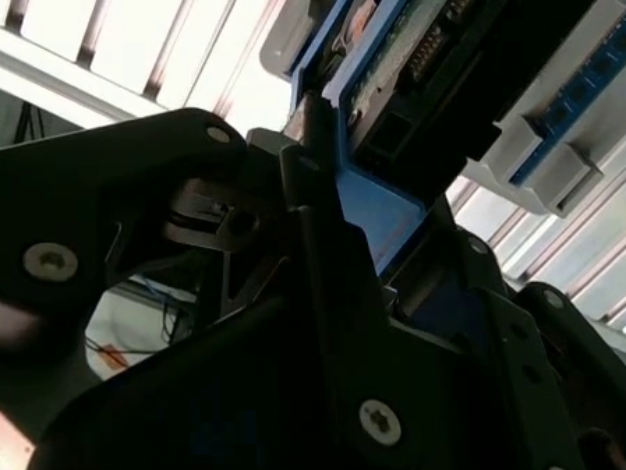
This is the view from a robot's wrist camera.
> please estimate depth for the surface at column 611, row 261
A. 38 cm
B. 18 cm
A.
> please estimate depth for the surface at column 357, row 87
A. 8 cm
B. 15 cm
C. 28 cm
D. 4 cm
B.
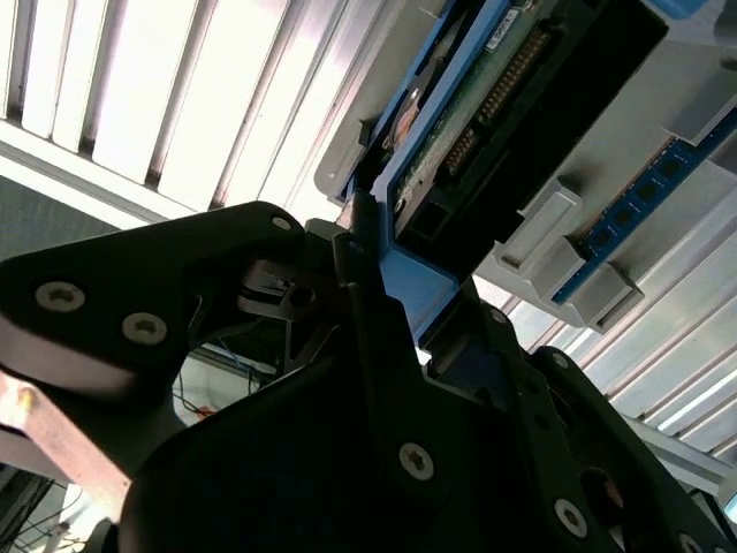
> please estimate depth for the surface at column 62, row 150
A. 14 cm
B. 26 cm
B.
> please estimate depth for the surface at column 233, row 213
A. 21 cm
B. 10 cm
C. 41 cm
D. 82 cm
B.
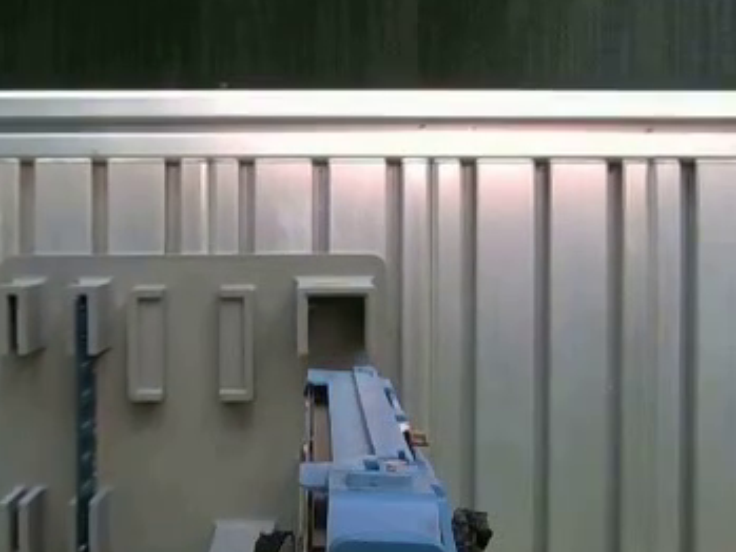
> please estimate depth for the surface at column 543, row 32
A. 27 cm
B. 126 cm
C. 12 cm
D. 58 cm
B.
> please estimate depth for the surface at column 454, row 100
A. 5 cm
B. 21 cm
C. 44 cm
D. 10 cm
C.
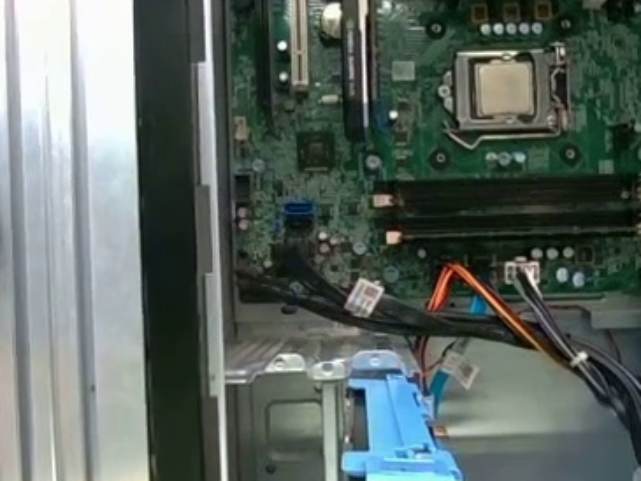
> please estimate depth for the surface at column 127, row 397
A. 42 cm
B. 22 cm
A.
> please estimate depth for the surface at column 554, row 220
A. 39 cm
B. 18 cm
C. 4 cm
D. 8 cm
A.
